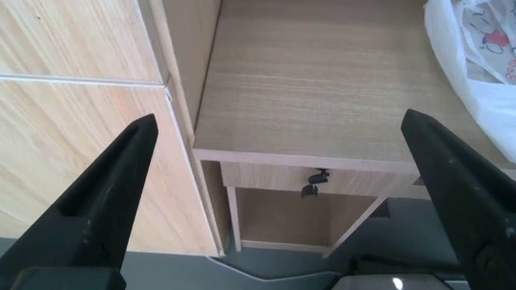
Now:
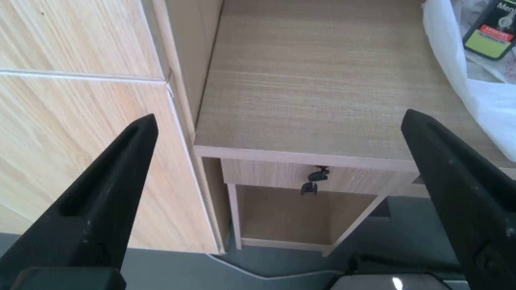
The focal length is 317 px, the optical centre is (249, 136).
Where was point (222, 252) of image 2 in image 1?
[221, 254]
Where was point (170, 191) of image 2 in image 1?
[169, 195]
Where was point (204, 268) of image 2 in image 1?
[204, 271]
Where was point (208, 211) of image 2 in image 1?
[208, 214]
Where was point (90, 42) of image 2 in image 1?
[87, 47]
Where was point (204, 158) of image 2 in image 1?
[203, 162]
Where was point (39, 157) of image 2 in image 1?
[37, 161]
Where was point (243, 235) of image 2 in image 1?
[243, 238]
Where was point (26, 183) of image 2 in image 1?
[24, 188]
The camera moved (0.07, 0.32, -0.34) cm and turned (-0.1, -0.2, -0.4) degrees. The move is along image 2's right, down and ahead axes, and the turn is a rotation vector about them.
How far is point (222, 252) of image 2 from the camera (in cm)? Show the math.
In image 1: (221, 254)
Lens distortion: small
Without the rotation = (221, 254) rotated by (0.1, 0.2, 0.4) degrees = (221, 253)
Parallax in x = 221 - 222 = -1 px, too small to triangulate
Depth ≈ 93.2 cm
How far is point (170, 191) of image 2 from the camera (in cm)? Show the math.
In image 1: (169, 195)
Lens distortion: small
Without the rotation = (169, 195) rotated by (0.1, 0.2, 0.4) degrees = (170, 194)
Parallax in y = 194 - 191 = 3 px, too small to triangulate
Depth ≈ 53.1 cm
